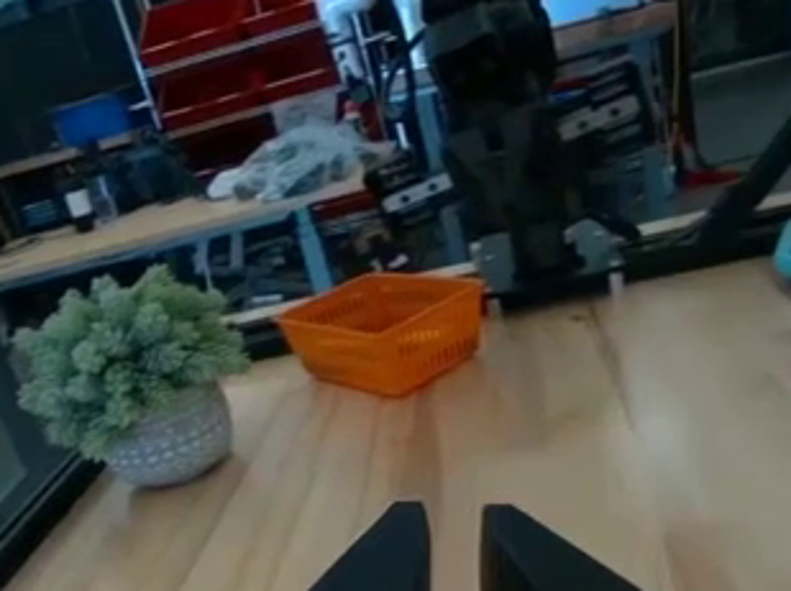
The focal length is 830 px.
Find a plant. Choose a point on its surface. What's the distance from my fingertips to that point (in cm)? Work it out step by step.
Where the fingertips would meet: at (468, 552), depth ≈ 11.0 cm
Plant: at (134, 344), depth ≈ 53.3 cm
Ahead = object depth - fingertip depth = 53.3 - 11.0 = 42.3 cm
Right of the fingertips ≈ -17.6 cm
Down from the fingertips ≈ -6.0 cm
Total distance = sqrt(ahead^2 + right^2 + down^2) = sqrt(42.3^2 + (-17.6)^2 + (-6.0)^2) = 46.2 cm
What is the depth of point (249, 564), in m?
0.46
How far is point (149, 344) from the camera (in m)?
0.53
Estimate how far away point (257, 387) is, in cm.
72.4
